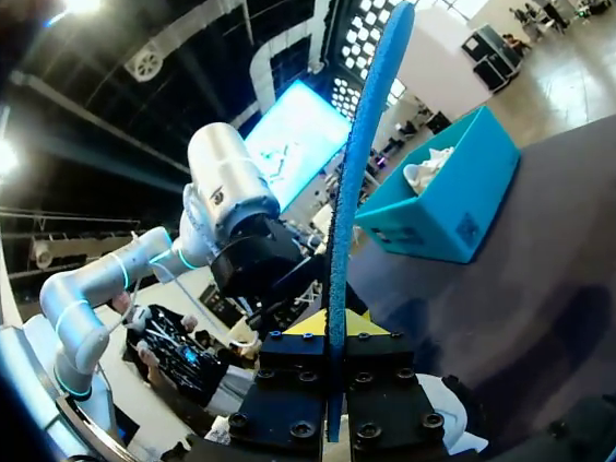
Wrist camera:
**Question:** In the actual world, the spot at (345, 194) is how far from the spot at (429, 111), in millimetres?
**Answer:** Roughly 6890 millimetres.

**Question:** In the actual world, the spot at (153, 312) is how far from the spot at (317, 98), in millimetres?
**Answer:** Roughly 1816 millimetres.

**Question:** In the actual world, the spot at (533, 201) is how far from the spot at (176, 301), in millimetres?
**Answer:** Roughly 5188 millimetres.

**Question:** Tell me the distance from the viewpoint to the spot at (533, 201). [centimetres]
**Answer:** Somewhere near 22.6 centimetres.

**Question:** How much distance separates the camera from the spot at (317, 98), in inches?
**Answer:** 58.8 inches.

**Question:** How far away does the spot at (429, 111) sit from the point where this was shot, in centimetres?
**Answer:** 512.7 centimetres from the camera.

